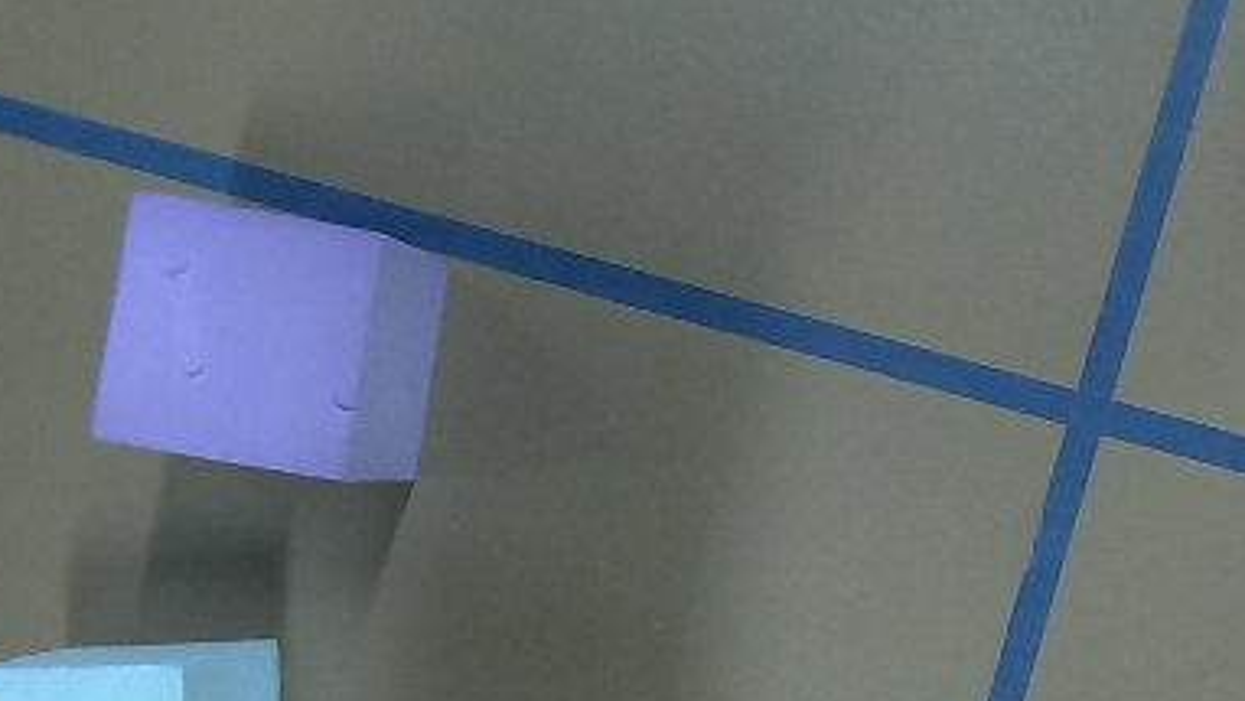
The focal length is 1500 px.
To fit around the purple block, the fingers should spread 8.0cm.
